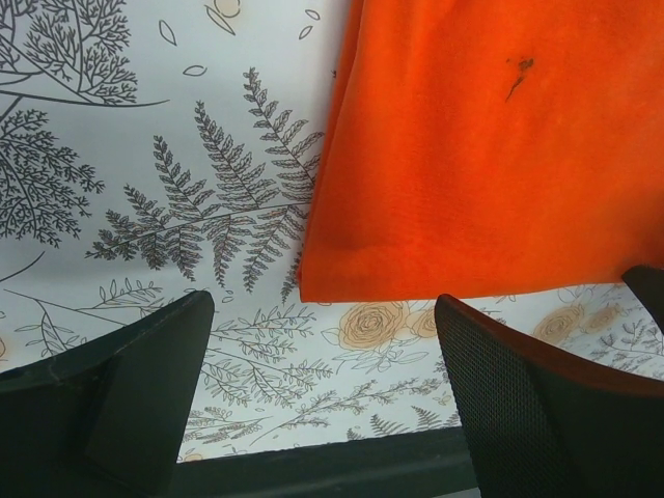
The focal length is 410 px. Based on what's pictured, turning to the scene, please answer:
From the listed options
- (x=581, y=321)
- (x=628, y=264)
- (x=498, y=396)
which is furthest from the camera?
(x=581, y=321)

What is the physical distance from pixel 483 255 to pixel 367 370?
100 mm

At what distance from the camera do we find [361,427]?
28.0 centimetres

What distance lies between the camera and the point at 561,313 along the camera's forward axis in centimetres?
26.9

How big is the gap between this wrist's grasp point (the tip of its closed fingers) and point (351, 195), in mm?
41

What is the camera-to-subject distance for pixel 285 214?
0.536 feet

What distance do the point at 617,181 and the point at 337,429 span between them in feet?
0.707

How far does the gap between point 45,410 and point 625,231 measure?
10.26 inches

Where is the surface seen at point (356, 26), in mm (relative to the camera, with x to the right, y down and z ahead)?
(10, -70, 126)

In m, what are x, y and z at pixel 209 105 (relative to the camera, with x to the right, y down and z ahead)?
(-0.037, -0.048, 0.131)

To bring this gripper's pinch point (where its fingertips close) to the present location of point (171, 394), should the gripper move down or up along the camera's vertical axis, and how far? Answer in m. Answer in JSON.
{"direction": "down", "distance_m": 0.022}

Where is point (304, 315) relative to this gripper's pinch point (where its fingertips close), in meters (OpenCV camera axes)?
(-0.008, 0.013, 0.051)

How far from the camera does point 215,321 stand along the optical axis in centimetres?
18.5

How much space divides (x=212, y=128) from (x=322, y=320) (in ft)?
0.357

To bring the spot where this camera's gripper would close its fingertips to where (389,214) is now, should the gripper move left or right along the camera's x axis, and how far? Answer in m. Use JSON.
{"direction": "right", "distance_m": 0.027}

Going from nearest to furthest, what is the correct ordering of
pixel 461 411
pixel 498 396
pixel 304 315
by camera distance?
pixel 498 396
pixel 461 411
pixel 304 315

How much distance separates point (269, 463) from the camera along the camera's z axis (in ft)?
0.895

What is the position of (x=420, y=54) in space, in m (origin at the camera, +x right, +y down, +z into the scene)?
(0.031, -0.064, 0.130)

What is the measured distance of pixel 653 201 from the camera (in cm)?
21.1

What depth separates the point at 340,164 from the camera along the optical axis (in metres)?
0.144

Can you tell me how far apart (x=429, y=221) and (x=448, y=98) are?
50 millimetres

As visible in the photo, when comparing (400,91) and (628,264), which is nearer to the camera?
(400,91)

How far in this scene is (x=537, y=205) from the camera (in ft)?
0.597

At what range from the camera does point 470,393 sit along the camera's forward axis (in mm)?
111

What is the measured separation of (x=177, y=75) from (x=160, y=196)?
42 mm

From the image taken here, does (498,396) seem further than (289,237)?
No

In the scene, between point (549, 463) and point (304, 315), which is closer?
point (549, 463)
